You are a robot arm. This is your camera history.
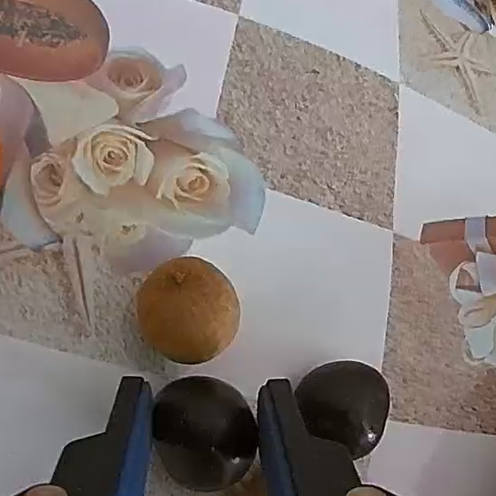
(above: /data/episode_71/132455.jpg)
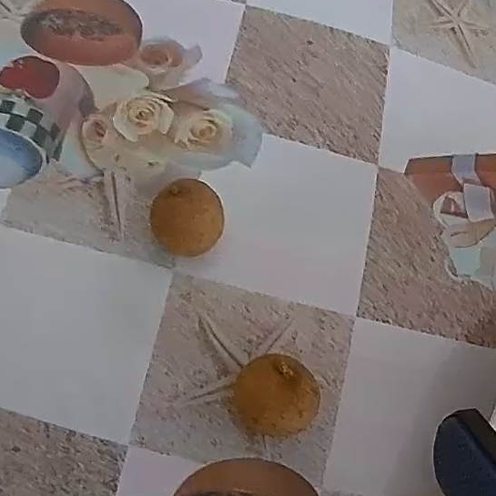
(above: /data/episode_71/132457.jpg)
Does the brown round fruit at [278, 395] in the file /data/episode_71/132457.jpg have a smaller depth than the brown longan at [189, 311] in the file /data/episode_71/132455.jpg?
no
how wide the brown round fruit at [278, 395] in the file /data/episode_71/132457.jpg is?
2.7 cm
